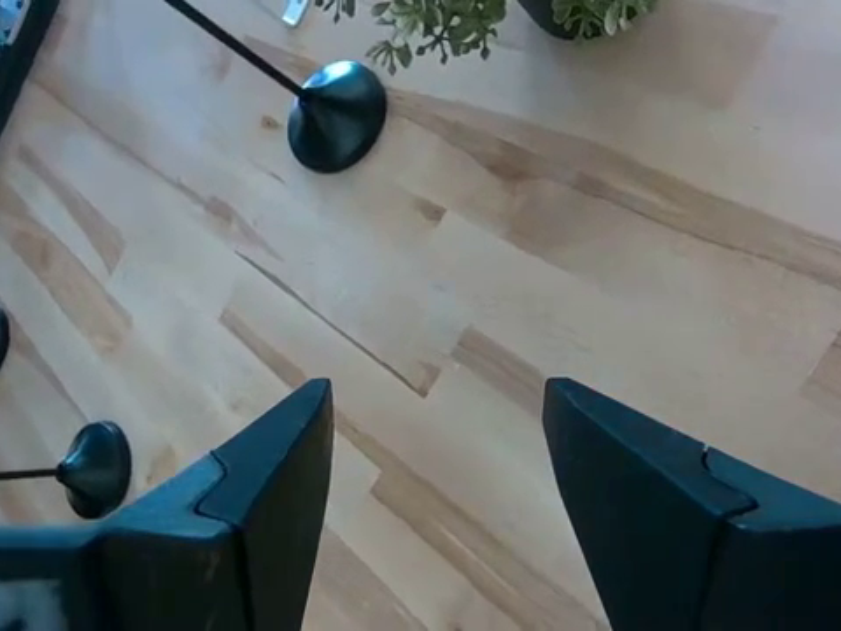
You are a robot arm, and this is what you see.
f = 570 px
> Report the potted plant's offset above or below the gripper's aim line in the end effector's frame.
up by 3.1 inches
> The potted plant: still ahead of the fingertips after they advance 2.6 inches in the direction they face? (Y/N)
Y
